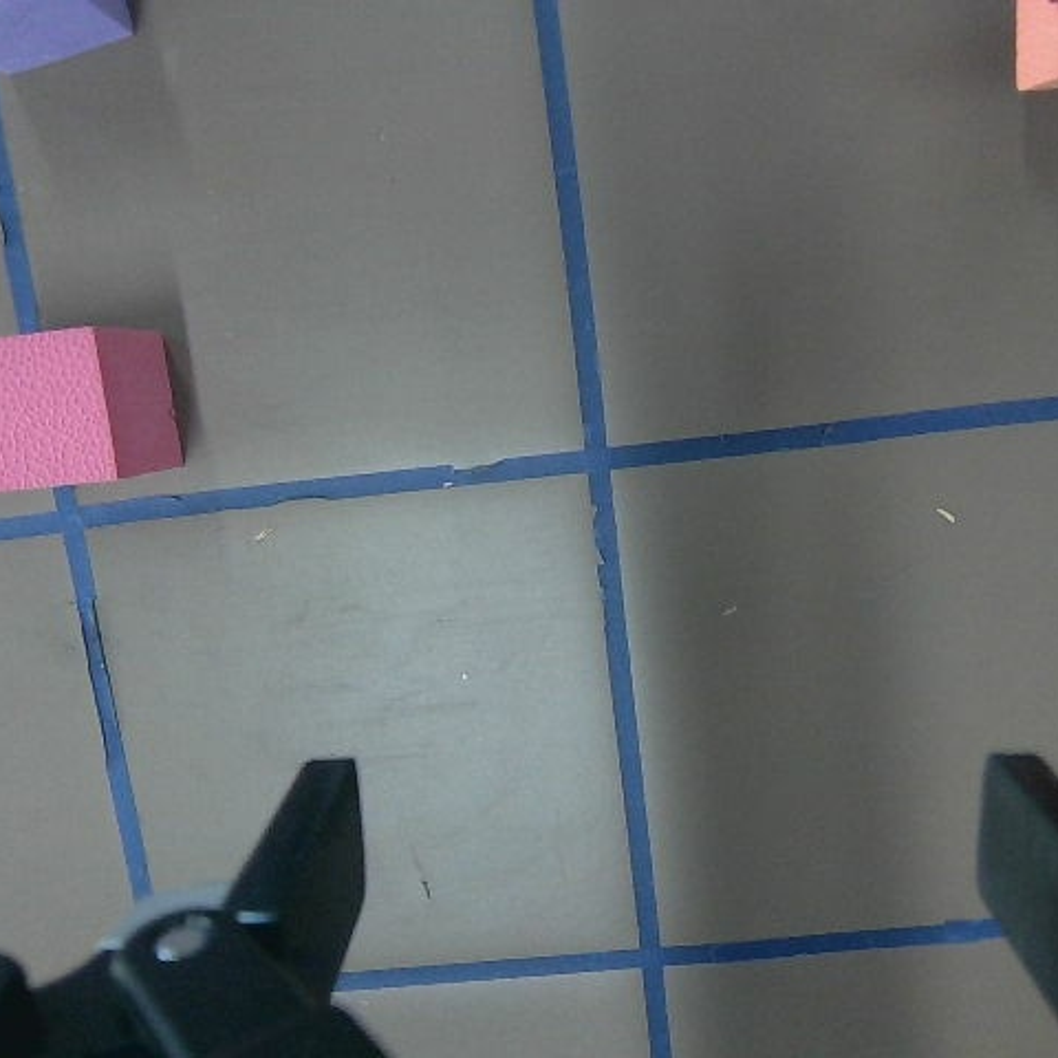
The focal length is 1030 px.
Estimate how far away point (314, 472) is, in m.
0.454
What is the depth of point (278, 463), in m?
0.454
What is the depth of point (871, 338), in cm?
43.3
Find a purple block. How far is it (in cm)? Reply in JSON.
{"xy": [7, 34], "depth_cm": 39.2}
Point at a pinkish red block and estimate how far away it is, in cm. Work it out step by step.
Location: (56, 406)
Edge pixels: (55, 330), (73, 483)
Span in pixels = √((73 − 55)² + (483 − 330)²) = 154 px
Physical span ≈ 5.8 cm
Distance = focal length × physical span / span in pixels = 1030 × 5.8 / 154 = 38.8 cm
